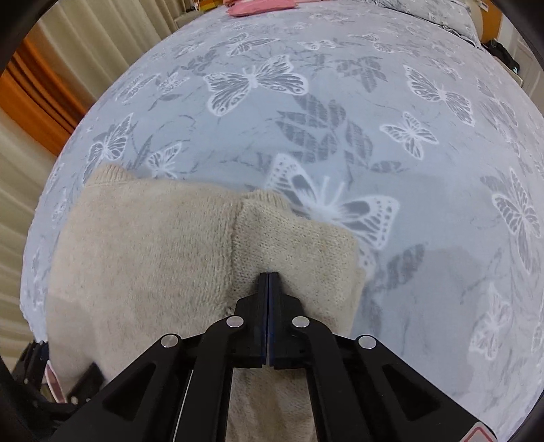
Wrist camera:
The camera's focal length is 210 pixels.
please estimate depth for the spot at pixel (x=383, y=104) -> The depth of the spot at pixel (x=383, y=104) is 0.187 m.
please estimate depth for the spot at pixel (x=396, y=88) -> The depth of the spot at pixel (x=396, y=88) is 0.197 m.
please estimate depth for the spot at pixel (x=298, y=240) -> The depth of the spot at pixel (x=298, y=240) is 0.116 m.
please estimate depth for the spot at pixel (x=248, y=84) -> The depth of the spot at pixel (x=248, y=84) is 0.230 m.
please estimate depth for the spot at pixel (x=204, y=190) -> The depth of the spot at pixel (x=204, y=190) is 0.135 m.
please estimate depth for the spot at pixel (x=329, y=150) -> The depth of the spot at pixel (x=329, y=150) is 0.174 m.
